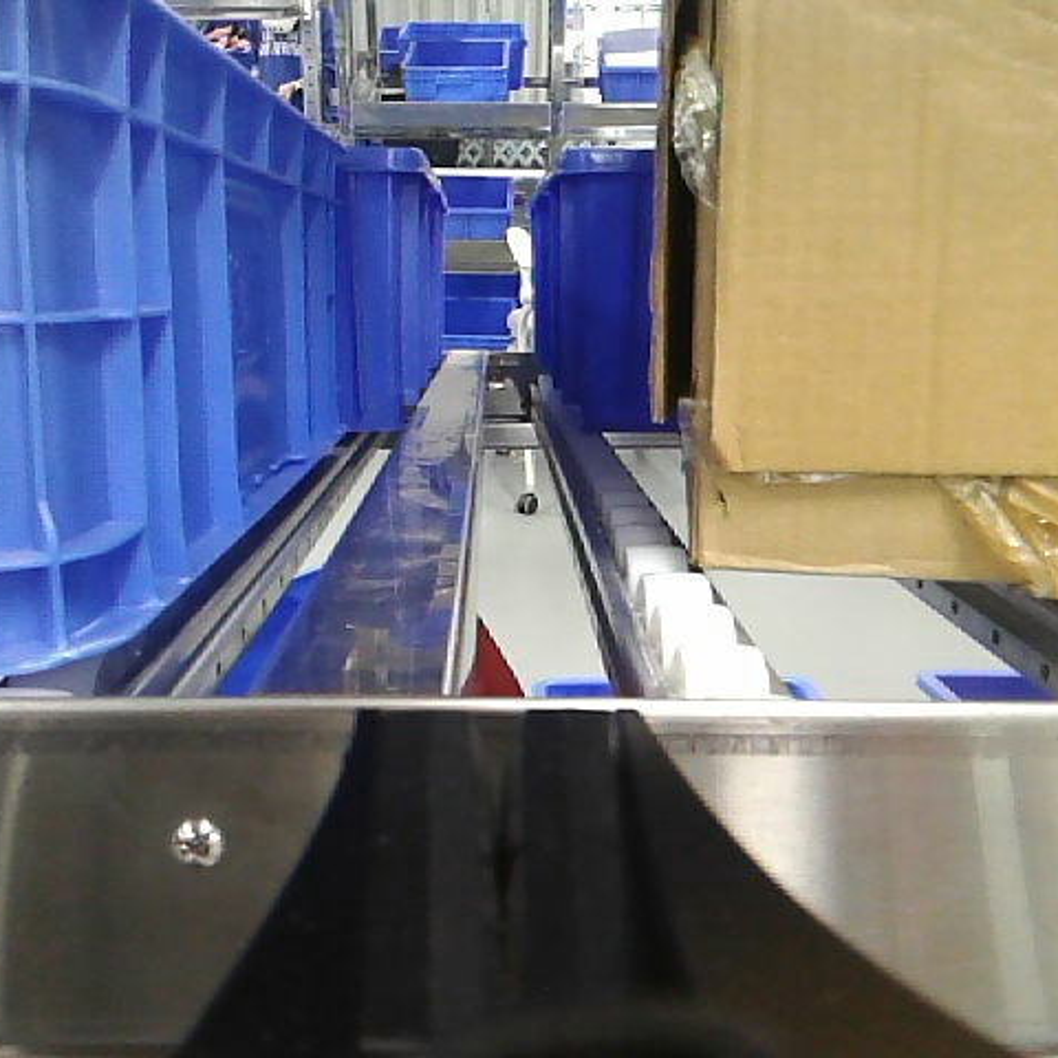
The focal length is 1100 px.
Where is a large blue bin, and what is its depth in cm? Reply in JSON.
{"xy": [391, 203], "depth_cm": 64.1}
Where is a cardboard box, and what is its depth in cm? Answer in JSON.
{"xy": [940, 274], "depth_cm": 32.8}
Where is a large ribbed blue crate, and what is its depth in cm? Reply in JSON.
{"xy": [62, 247], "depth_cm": 25.1}
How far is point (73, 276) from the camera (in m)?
0.257
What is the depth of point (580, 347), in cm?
69.4
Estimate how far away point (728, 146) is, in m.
0.325
